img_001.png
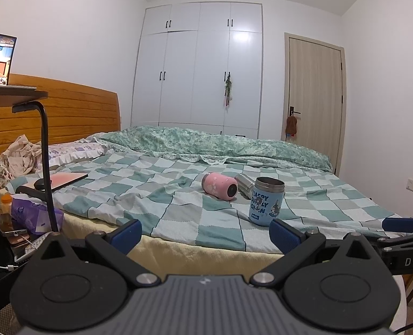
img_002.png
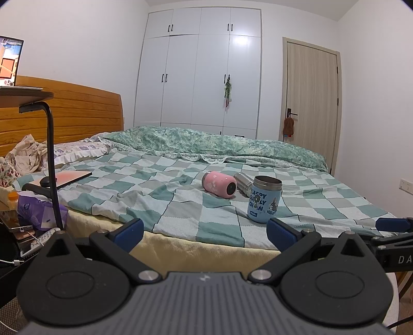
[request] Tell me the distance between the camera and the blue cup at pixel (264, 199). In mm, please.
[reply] approximately 469 millimetres
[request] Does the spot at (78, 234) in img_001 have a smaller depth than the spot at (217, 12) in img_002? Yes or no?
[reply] yes
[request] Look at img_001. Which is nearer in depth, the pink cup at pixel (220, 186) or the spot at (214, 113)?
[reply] the pink cup at pixel (220, 186)
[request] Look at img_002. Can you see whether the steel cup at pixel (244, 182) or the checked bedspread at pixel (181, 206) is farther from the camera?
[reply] the steel cup
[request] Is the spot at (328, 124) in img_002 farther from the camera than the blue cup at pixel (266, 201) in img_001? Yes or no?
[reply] yes
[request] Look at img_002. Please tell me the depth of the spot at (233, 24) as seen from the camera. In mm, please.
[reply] approximately 2096 millimetres
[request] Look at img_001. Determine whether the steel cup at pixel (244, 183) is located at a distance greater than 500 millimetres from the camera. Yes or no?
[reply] yes
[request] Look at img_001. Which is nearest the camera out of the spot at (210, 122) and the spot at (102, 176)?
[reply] the spot at (102, 176)
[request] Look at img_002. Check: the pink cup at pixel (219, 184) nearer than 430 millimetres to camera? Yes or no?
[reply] no
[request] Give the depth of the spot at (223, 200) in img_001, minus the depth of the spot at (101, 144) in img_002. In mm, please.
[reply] -580 millimetres
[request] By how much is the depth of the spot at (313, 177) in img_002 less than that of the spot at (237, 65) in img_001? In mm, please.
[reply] 1275 millimetres
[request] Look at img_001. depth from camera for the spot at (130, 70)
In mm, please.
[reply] approximately 2362 millimetres
